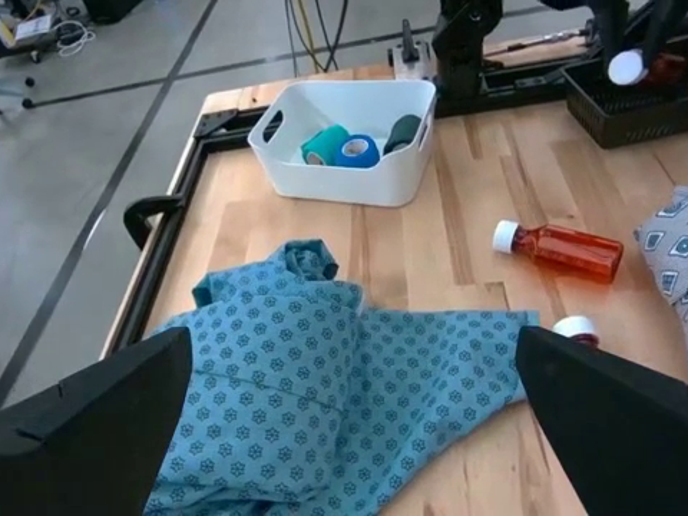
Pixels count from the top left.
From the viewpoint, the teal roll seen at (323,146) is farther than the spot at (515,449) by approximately 8 inches.
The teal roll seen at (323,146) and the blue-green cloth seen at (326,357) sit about 11 inches from each other.
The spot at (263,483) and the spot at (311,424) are 2 inches apart.
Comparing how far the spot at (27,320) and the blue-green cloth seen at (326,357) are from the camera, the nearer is the blue-green cloth seen at (326,357).
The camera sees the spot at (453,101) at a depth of 24 inches.
